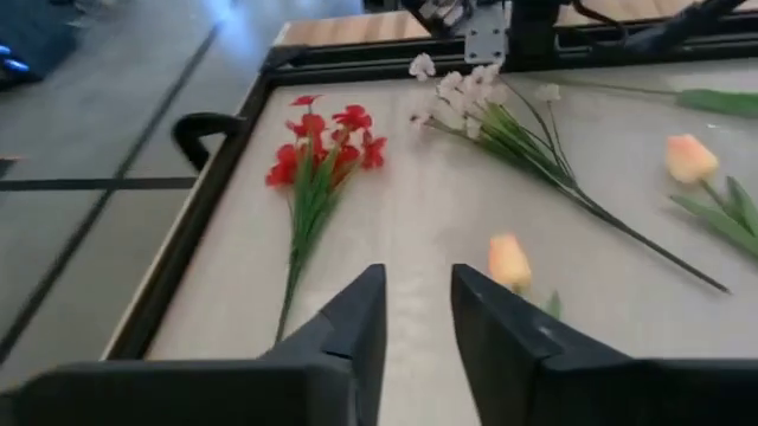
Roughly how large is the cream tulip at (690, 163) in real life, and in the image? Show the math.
True span ≈ 4.9 cm
Edges: (667, 141), (706, 178)
Span in the image = √((706 - 667)² + (178 - 141)²) = 54 px
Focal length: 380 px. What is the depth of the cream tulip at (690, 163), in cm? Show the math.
Depth = focal length × true span / span in the image = 380 × 4.9 / 54 = 34.5 cm
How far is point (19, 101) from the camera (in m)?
2.330
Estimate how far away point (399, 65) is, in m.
0.521
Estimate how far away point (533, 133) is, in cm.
42.7
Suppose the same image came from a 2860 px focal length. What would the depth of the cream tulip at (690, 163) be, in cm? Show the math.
Depth = focal length × true span / span in the image = 2860 × 4.9 / 54 = 259.5 cm
